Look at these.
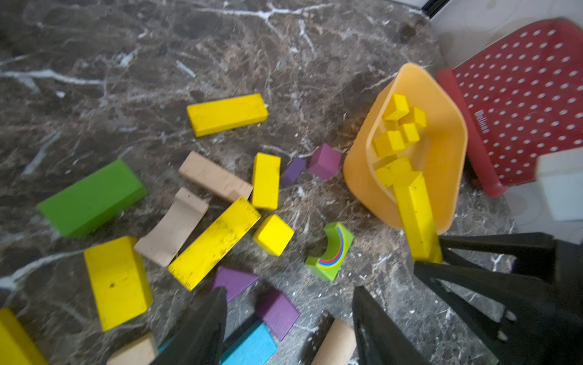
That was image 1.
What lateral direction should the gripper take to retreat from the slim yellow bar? Right.
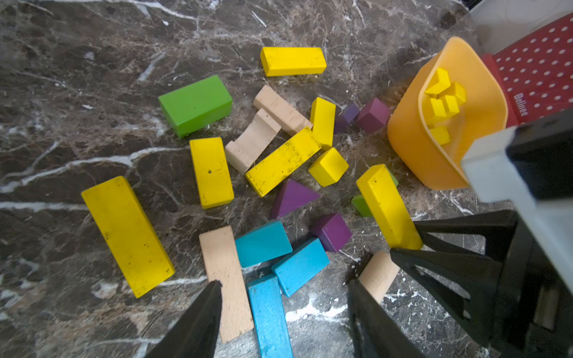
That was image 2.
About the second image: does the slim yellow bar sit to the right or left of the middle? Left.
